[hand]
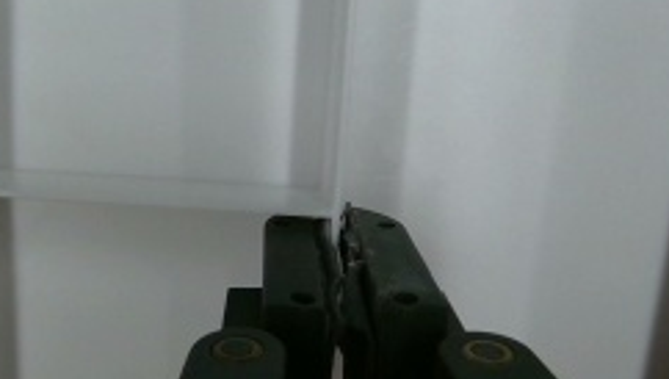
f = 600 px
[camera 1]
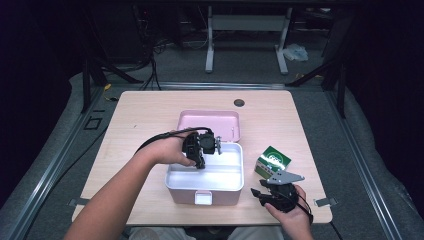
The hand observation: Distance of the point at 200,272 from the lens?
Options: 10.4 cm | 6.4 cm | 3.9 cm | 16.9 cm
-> 16.9 cm
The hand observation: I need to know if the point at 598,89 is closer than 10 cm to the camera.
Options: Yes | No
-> No
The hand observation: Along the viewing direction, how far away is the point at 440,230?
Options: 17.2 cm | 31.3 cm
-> 17.2 cm
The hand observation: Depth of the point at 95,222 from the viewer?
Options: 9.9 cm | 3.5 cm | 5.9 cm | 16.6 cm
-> 16.6 cm
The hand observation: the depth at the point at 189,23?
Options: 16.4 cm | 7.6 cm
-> 16.4 cm
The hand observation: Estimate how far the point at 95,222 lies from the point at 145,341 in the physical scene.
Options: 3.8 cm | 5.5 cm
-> 3.8 cm
